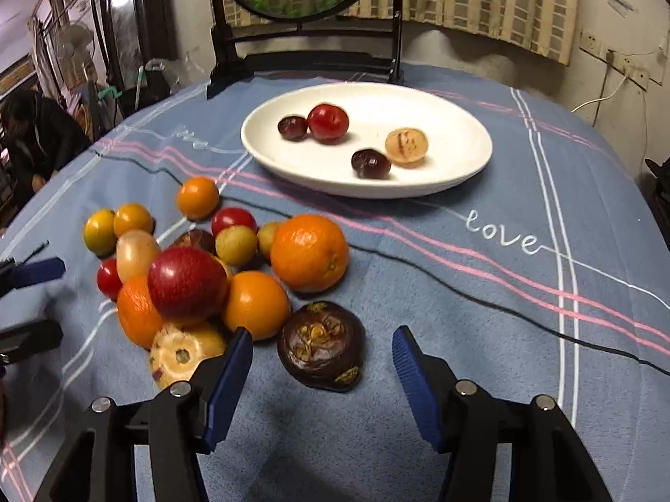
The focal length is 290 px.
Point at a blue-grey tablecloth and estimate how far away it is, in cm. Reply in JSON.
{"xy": [491, 328], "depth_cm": 14.5}
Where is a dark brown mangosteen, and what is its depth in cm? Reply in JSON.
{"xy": [322, 345], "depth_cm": 12.9}
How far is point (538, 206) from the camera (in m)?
0.204
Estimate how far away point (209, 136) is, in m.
0.325
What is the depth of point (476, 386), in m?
0.071
